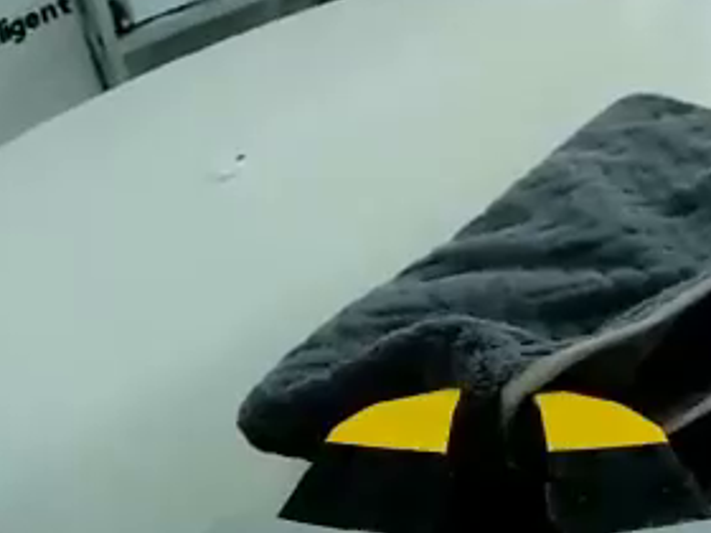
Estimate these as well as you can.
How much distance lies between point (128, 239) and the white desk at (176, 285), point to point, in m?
0.102 metres
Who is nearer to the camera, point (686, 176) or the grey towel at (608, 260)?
the grey towel at (608, 260)
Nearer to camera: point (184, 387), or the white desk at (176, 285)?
point (184, 387)
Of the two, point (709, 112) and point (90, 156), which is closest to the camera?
point (709, 112)
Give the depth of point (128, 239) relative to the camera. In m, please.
0.432 metres
